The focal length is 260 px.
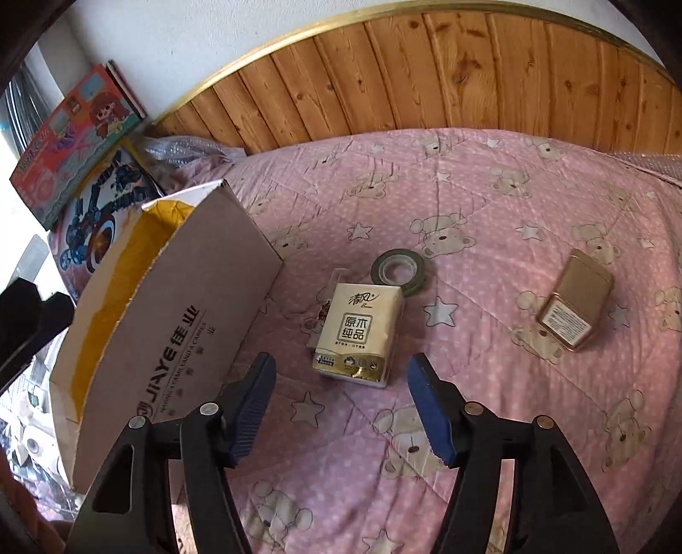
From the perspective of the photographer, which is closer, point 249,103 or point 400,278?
point 400,278

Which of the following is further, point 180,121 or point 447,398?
point 180,121

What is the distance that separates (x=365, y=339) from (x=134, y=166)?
76.5cm

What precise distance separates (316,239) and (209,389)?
0.194m

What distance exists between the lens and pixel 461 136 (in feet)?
1.054

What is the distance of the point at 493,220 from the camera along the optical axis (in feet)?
0.746

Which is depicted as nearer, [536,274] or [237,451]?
[237,451]

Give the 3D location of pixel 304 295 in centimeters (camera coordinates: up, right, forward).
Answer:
(-0.6, -3.5, 25.3)

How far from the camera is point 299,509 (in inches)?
5.57

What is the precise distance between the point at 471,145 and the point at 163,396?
464mm

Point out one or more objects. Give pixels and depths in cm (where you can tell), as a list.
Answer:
- gold tin (576, 301)
- white cardboard box (179, 341): 17.6 cm
- tape roll (399, 271): 22.8 cm
- tissue pack (360, 333): 18.2 cm

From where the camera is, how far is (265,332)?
244mm

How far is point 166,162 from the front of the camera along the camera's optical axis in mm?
539

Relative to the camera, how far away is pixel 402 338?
0.644ft

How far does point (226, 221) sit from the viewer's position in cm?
20.4

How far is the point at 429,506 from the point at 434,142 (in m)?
0.428

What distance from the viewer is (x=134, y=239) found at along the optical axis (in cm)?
29.2

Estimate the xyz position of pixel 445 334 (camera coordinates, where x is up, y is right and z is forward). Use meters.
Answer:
(-0.034, 0.079, 0.186)
